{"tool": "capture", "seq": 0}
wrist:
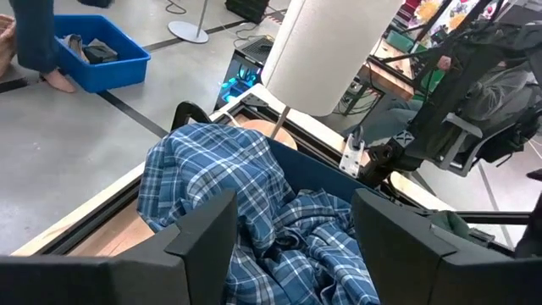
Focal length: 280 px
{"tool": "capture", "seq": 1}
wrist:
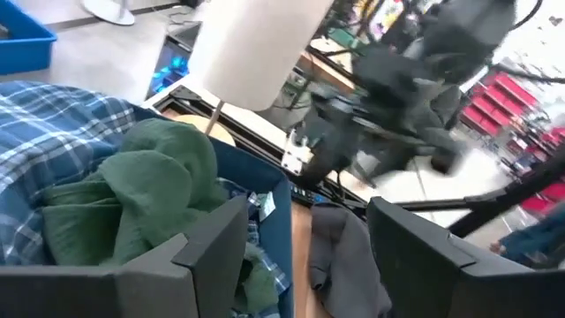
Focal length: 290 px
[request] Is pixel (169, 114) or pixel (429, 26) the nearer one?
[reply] pixel (429, 26)
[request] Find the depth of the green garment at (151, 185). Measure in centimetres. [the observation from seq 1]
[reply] roughly 26.6 centimetres
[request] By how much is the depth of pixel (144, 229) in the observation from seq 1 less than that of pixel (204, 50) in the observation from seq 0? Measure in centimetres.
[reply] 265.7 centimetres
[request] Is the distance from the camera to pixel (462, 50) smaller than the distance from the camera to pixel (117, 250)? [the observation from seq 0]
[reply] no
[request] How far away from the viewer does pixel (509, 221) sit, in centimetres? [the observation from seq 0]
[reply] roughly 59.2 centimetres
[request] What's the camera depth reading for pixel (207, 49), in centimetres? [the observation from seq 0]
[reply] roughly 294.4 centimetres
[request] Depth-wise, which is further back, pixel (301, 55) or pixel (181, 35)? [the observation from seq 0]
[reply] pixel (181, 35)
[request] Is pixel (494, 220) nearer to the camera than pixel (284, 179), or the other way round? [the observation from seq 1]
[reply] pixel (284, 179)
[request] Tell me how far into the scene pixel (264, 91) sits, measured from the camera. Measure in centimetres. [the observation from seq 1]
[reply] roughly 46.9 centimetres
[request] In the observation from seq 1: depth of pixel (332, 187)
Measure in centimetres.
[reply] roughly 71.0 centimetres
